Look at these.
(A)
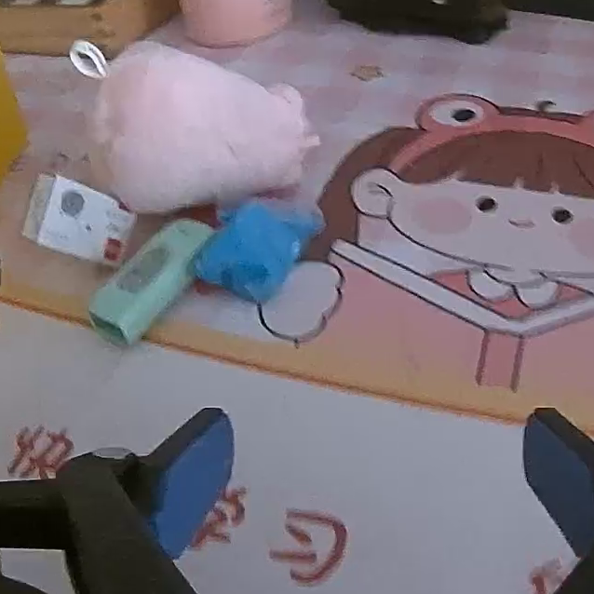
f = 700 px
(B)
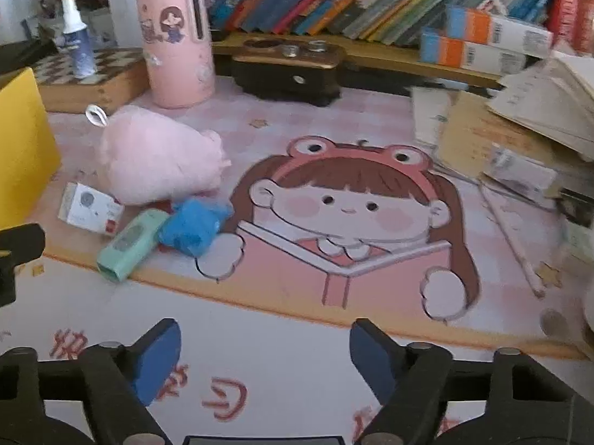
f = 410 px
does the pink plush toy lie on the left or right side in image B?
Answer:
left
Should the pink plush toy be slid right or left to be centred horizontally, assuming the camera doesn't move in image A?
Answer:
right
